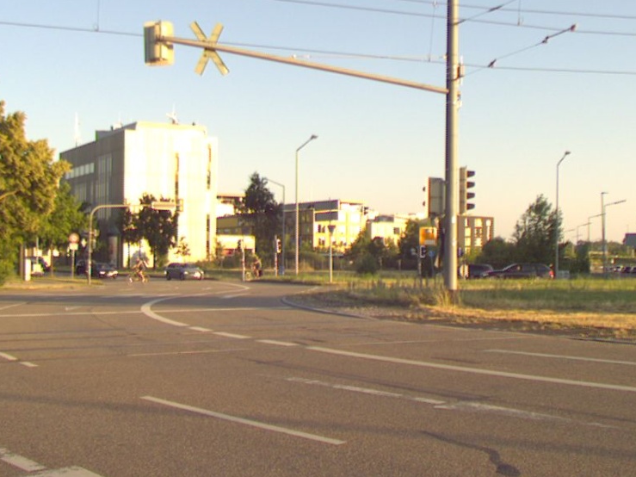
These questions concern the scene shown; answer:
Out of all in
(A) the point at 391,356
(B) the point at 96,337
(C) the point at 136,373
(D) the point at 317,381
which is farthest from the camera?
(B) the point at 96,337

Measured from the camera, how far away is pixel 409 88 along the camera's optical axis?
834 inches

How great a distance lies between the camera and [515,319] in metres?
18.6

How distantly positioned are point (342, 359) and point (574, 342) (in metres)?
4.43

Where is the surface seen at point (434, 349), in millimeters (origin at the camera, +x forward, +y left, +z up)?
(13315, -1771, -1652)

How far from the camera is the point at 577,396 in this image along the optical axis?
892 centimetres

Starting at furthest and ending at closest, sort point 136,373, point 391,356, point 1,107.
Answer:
point 1,107
point 391,356
point 136,373

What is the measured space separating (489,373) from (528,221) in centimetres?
7094

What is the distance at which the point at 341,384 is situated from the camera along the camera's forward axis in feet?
31.5

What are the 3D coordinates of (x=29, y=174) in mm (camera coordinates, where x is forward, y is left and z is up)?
(44945, 15377, 3315)

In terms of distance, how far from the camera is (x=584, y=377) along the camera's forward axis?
10.1 metres

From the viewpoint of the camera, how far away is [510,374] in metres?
10.5

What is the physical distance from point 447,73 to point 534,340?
932 cm

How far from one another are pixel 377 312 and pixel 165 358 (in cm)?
953

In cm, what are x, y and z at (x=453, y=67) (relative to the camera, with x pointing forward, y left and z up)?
(2167, -335, 414)

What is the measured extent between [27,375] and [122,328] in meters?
7.12

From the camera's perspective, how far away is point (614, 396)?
29.2ft

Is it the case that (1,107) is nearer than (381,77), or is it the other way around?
(381,77)

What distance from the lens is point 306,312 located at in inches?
876

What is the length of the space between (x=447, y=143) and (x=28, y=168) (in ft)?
98.6

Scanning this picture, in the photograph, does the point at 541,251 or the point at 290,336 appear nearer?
the point at 290,336

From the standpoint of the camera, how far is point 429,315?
20.1 metres

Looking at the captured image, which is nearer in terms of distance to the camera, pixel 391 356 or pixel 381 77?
pixel 391 356
